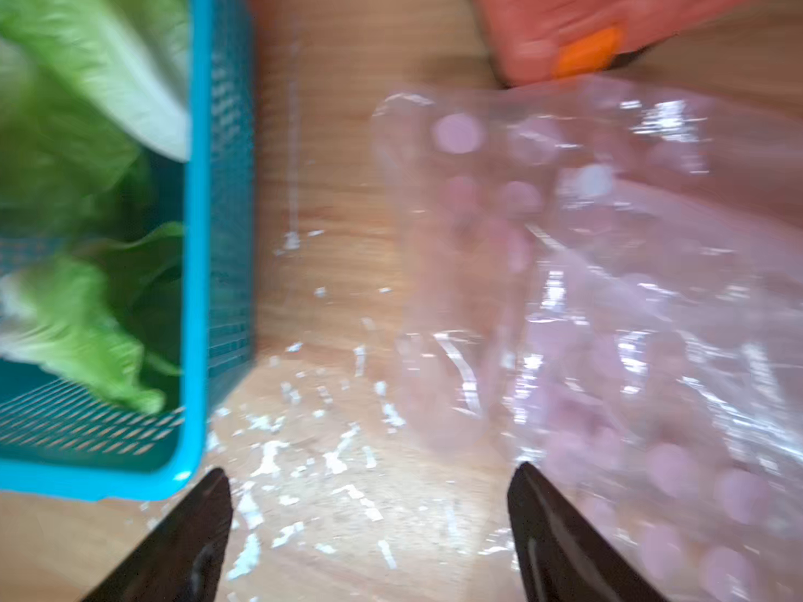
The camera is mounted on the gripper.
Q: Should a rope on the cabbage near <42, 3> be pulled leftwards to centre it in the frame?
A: no
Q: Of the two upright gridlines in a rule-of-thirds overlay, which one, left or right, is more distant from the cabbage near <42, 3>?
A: right
